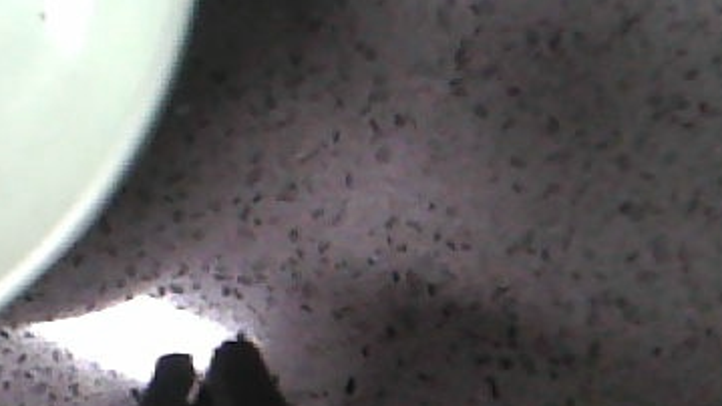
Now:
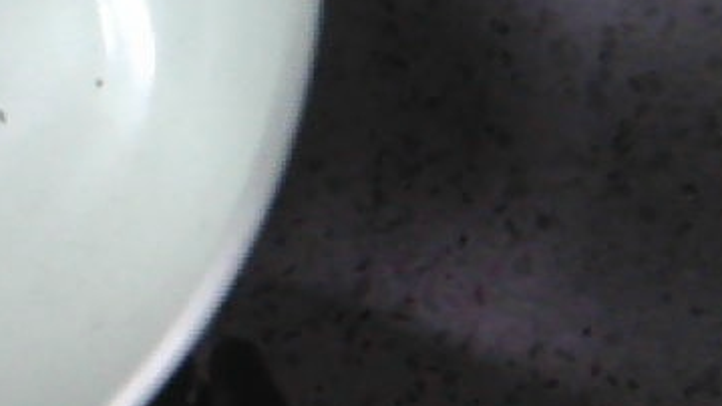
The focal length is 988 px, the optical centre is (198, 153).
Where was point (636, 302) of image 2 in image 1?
[471, 183]
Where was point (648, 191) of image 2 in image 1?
[482, 95]
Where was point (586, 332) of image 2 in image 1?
[431, 207]
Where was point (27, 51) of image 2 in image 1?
out of view
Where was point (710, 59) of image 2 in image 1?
out of view
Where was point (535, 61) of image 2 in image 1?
out of view
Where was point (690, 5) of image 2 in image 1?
out of view
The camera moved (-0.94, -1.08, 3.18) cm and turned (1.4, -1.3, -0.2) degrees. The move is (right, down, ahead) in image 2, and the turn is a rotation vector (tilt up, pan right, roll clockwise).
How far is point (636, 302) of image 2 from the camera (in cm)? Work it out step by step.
Match in image 1: (471, 183)
Lens distortion: small
Corrected for the turn = (471, 183) rotated by (-1.4, 1.3, 0.2) degrees = (495, 208)
Parallax in x = 495 - 636 = -141 px
Pixels from centre = 495 - 198 = 297 px
Depth = (focal length * move right - pixels from centre * move ahead) / parallax = (988 * (-0.94) - 297 * 3.18) / (-141) = (-928.72 - 944.46) / (-141) = -1873.18 / (-141) = 13.3 cm
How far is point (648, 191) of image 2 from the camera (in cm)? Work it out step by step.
Match in image 1: (482, 95)
Lens distortion: small
Corrected for the turn = (482, 95) rotated by (-1.4, 1.3, 0.2) degrees = (506, 120)
Parallax in x = 506 - 648 = -142 px
Pixels from centre = 506 - 198 = 308 px
Depth = (focal length * move right - pixels from centre * move ahead) / parallax = (988 * (-0.94) - 308 * 3.18) / (-142) = (-928.72 - 979.44) / (-142) = -1908.16 / (-142) = 13.4 cm
